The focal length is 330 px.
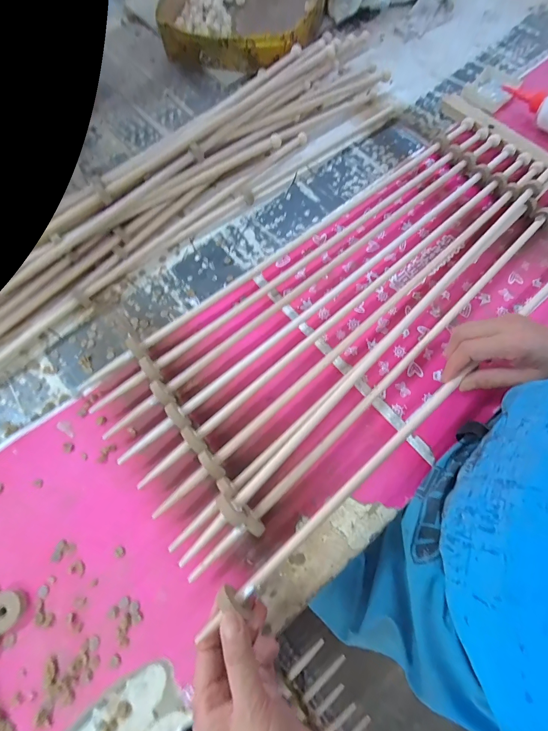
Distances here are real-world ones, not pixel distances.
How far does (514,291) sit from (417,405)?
0.217 m

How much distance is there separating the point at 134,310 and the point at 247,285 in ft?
0.535

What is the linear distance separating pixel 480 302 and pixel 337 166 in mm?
314

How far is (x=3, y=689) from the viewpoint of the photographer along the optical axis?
13.62 inches

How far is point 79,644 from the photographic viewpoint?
35.4 centimetres

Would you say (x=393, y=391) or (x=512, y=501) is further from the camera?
(x=393, y=391)

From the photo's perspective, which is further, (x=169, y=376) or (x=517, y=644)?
(x=169, y=376)

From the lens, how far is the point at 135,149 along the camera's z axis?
585 millimetres

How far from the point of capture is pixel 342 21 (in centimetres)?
60.6

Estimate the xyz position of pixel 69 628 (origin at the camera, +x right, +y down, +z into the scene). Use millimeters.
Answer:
(-201, 260, 358)

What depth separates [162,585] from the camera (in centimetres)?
36.1

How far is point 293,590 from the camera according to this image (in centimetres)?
34.4

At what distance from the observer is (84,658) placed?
13.76 inches

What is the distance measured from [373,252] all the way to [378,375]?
0.187 meters

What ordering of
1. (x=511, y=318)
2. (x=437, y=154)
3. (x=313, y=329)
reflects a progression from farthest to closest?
(x=437, y=154) > (x=313, y=329) > (x=511, y=318)

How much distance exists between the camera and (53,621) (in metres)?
0.362

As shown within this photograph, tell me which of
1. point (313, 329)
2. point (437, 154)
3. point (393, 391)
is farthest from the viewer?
point (437, 154)

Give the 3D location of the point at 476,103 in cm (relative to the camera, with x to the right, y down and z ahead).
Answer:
(34.8, -45.1, 51.4)

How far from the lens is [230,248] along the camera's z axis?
19.37 inches

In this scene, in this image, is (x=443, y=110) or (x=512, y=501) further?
(x=443, y=110)

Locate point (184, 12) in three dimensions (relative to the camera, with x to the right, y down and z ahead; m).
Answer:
(-0.173, -0.698, 0.634)

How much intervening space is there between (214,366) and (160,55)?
0.678 metres

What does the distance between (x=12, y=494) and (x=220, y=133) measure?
1.914 feet
